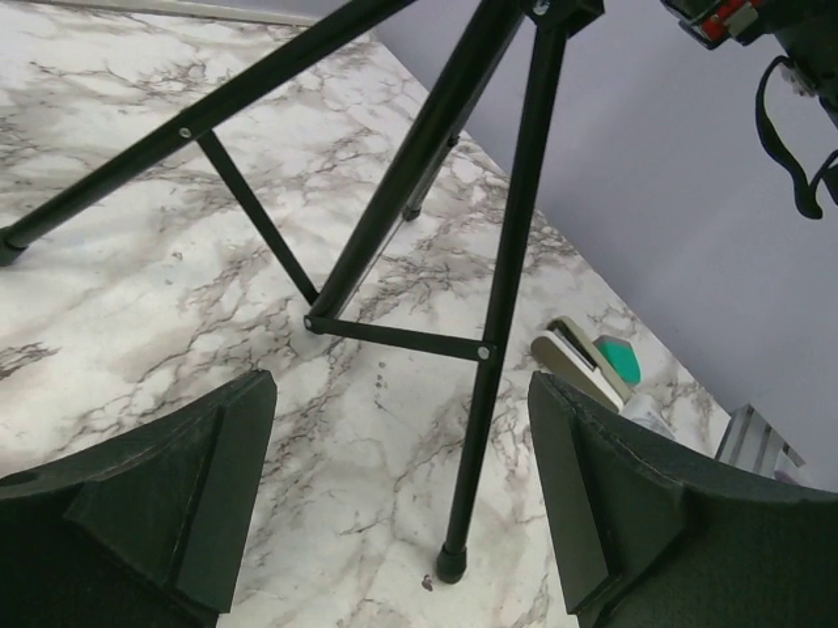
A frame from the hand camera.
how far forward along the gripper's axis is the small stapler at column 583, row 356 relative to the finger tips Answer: 20.8 cm.
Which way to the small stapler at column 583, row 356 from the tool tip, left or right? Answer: Right.
